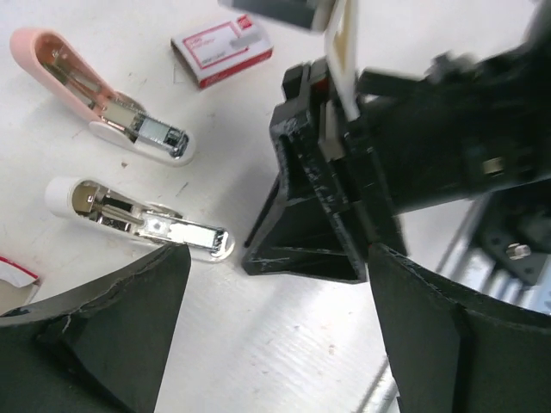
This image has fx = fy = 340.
1. Is the spot at pixel (399, 180) out past 0.1 metres from the camera? Yes or no?
Yes.
2. Relative to the camera, is the spot at pixel (116, 110) farther off than the spot at pixel (459, 364)? Yes or no?
Yes.
3. In this picture, how far from the camera is the spot at pixel (8, 100)?
0.218 metres.
4. Pick the nearer of the spot at pixel (3, 298) and the spot at pixel (100, 358).
The spot at pixel (100, 358).
5. At what distance from the camera does the spot at pixel (482, 202) appear?
0.298 metres.
